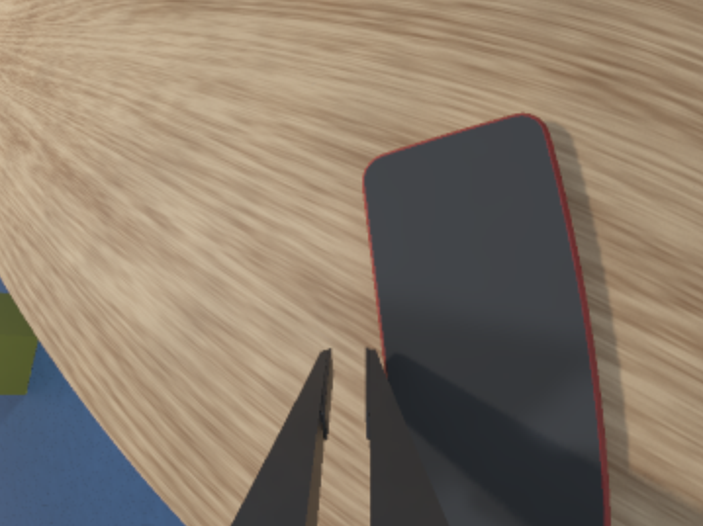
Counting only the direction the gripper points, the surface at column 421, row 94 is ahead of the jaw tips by 0.060 m.
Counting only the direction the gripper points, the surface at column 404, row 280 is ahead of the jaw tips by 0.014 m.
